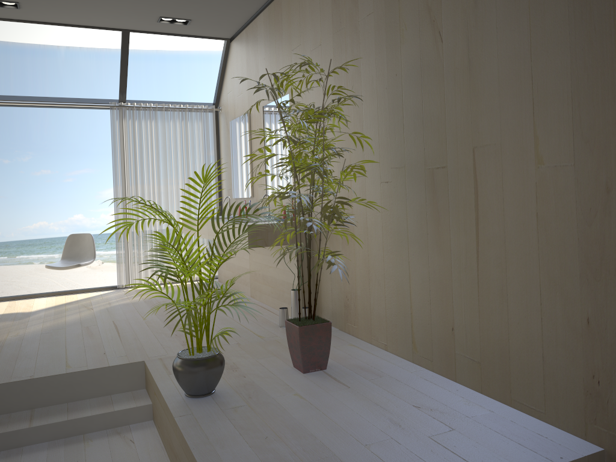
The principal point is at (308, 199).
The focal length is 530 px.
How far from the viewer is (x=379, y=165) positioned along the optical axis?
327 centimetres

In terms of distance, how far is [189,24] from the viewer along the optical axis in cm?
539

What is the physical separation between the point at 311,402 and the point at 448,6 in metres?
2.03

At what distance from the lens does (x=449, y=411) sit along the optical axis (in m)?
2.34

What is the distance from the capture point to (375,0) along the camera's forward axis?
3232mm

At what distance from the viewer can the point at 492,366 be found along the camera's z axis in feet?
8.05

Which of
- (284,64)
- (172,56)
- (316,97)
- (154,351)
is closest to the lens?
(154,351)

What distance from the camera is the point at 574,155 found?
6.63 ft

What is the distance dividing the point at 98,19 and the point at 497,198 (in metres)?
4.34

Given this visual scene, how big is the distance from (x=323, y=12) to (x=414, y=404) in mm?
2734

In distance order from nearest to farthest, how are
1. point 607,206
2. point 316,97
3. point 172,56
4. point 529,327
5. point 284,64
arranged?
point 607,206, point 529,327, point 316,97, point 284,64, point 172,56

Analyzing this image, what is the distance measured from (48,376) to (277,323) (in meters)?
1.64

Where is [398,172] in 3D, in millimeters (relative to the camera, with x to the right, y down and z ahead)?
(524, -155, 3083)

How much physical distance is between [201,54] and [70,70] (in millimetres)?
3744

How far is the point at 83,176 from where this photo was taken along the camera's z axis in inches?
605

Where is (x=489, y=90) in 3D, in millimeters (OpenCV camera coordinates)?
(820, -491, 2407)

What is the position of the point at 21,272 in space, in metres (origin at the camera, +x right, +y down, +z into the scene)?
(-7.90, 2.03, 14.67)

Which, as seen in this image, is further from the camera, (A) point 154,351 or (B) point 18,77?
(B) point 18,77

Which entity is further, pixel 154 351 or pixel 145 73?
pixel 145 73

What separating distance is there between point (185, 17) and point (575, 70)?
4.08 meters

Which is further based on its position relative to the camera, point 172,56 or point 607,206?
point 172,56

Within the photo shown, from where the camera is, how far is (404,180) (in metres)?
3.03

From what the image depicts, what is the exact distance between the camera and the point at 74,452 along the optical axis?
2.67 metres
